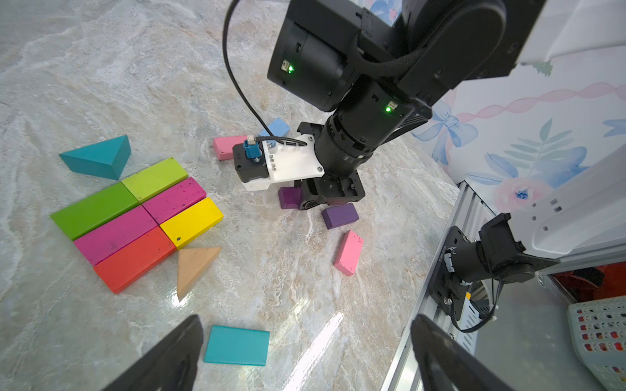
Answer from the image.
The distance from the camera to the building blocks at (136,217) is 22.9 cm.
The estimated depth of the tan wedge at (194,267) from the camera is 22.1 cm.
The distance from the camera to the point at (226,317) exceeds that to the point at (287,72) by 7.4 cm.
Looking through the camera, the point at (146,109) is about 30.2 cm away.
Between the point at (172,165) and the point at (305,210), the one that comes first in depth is the point at (172,165).
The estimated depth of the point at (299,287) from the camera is 28.9 cm.
